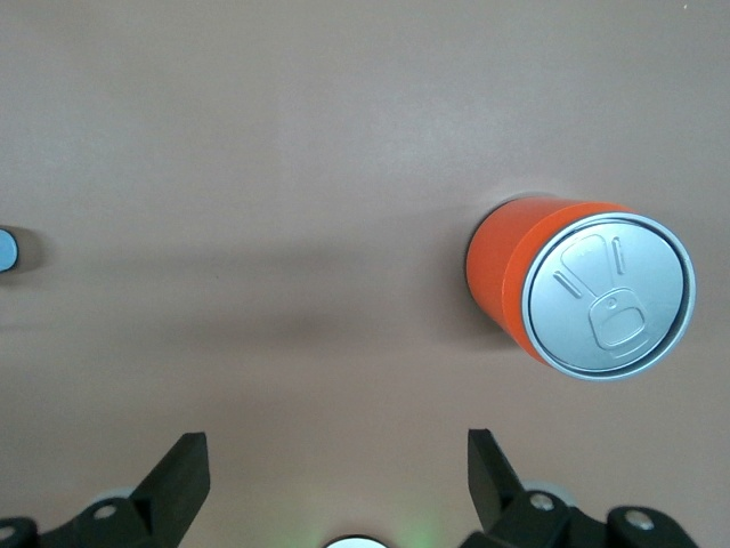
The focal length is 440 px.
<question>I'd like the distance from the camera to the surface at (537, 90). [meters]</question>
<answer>0.568 m</answer>
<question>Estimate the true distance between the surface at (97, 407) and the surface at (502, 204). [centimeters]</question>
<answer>66.5 cm</answer>
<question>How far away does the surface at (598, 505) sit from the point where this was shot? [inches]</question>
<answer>27.2 in</answer>
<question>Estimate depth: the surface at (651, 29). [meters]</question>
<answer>0.552 m</answer>
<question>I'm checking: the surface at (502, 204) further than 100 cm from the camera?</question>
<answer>no</answer>
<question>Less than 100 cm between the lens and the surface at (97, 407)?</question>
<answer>yes</answer>
